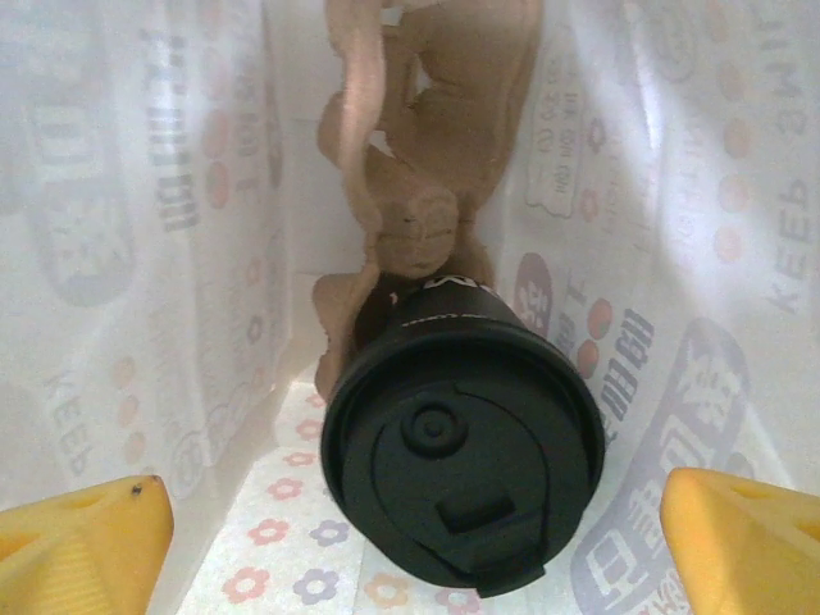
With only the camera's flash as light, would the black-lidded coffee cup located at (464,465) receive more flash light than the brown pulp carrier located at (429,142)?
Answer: yes
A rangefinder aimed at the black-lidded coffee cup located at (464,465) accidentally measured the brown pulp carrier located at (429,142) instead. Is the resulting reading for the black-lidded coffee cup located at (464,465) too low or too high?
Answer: too high
